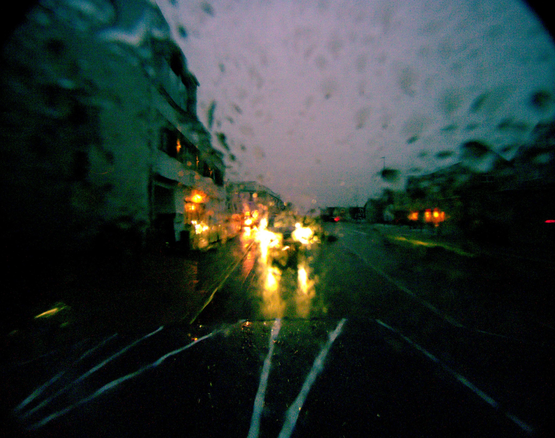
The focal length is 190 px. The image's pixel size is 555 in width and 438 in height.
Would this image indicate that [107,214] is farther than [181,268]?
Yes

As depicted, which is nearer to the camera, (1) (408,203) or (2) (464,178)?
(2) (464,178)

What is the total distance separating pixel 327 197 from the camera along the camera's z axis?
1314 cm

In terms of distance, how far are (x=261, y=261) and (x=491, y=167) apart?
44.7 meters

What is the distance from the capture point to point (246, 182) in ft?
197

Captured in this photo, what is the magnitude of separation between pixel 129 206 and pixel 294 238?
22.0 feet

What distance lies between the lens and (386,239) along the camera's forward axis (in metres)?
13.0

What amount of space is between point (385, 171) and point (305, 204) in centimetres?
1498

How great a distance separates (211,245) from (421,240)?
11.4 metres

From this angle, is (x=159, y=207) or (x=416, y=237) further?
(x=416, y=237)

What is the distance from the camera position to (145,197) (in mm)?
7878

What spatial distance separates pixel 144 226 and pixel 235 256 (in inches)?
150

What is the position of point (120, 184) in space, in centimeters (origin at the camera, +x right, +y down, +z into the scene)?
(-612, -141, 756)

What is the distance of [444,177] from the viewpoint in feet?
126

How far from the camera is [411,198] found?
46.3 m

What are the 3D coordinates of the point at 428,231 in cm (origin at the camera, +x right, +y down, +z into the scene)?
(1050, 75, 1366)

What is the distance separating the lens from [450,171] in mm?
38440

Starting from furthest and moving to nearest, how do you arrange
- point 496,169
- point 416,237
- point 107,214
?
1. point 496,169
2. point 416,237
3. point 107,214

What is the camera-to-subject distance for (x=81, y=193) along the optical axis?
7738 millimetres

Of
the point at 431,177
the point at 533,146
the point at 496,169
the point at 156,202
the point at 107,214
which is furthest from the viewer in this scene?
the point at 431,177

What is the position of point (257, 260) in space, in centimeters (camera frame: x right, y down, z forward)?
(-84, 158, 782)

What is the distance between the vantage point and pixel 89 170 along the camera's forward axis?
302 inches

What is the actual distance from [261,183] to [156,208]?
5337 centimetres
